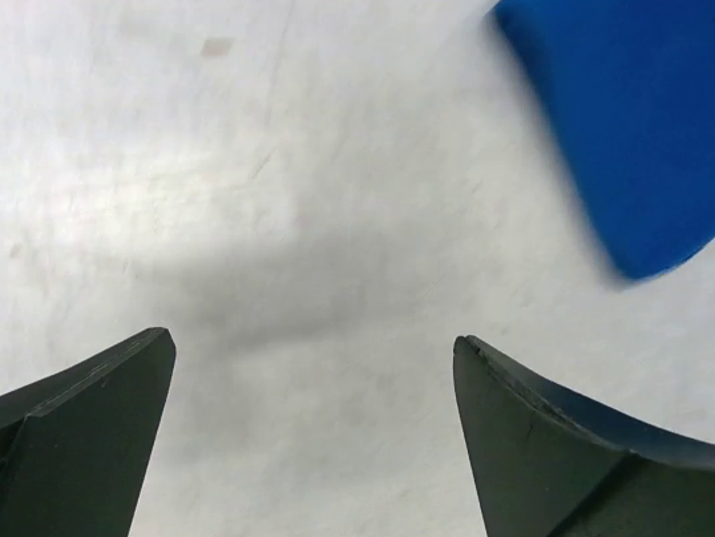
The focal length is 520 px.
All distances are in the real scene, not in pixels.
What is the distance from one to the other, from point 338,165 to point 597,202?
5.40 inches

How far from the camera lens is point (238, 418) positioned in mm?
244

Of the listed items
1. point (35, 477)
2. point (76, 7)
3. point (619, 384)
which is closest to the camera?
point (35, 477)

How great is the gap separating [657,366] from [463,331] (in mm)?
121

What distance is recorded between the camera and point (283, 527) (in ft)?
0.83

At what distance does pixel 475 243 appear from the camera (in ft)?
0.88

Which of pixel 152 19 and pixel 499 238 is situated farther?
pixel 499 238

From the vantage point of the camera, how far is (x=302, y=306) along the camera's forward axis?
248 millimetres

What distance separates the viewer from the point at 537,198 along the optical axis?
0.901 ft

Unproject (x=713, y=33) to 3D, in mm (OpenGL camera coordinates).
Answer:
(185, 122, -284)

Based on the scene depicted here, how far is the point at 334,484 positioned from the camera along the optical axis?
0.843 ft

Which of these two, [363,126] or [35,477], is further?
[363,126]

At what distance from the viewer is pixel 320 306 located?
0.821 ft

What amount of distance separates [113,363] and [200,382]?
0.439 ft

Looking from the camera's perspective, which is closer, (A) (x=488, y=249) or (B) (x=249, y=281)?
(B) (x=249, y=281)

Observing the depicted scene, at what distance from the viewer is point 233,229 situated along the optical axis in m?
0.24

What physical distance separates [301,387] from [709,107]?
259 millimetres

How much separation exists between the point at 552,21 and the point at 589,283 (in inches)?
5.27

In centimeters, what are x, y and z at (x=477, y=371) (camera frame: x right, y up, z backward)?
(2.9, -2.5, -12.5)

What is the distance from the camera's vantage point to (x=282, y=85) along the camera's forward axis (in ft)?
0.79

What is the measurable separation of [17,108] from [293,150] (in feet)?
0.39

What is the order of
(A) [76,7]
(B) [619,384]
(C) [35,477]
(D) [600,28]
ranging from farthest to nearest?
(B) [619,384] → (D) [600,28] → (A) [76,7] → (C) [35,477]

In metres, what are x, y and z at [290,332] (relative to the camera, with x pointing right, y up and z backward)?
(-0.032, -0.031, -0.247)
